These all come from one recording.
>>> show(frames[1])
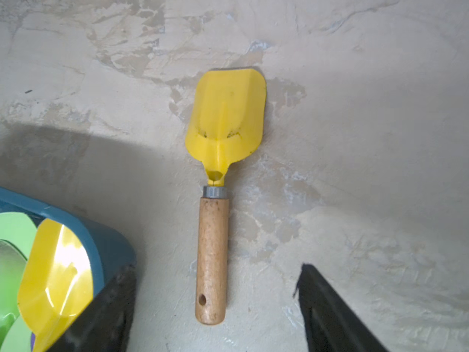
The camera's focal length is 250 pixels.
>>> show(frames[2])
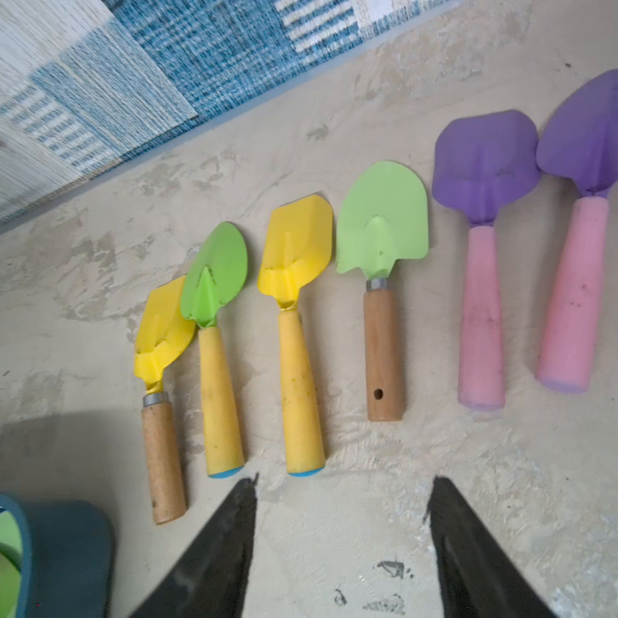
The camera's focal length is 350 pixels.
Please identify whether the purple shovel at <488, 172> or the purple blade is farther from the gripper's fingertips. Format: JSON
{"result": "purple blade"}
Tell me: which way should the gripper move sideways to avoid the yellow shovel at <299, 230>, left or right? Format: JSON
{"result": "right"}
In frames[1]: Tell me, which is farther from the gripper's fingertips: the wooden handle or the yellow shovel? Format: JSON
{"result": "yellow shovel"}
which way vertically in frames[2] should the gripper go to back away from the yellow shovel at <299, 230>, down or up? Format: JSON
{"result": "down"}
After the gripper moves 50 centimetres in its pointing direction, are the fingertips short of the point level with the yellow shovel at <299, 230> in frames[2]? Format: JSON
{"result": false}
